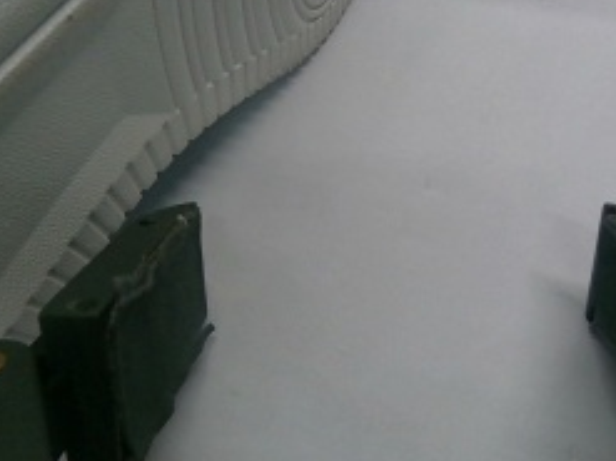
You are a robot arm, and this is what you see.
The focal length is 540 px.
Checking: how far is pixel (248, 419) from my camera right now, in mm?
101 mm
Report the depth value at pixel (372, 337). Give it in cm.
10.8 cm
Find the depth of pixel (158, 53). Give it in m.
0.103 m
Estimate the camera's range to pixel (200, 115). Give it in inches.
4.8 in
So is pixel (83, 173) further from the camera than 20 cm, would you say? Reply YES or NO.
NO
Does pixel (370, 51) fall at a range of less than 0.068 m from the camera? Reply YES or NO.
NO
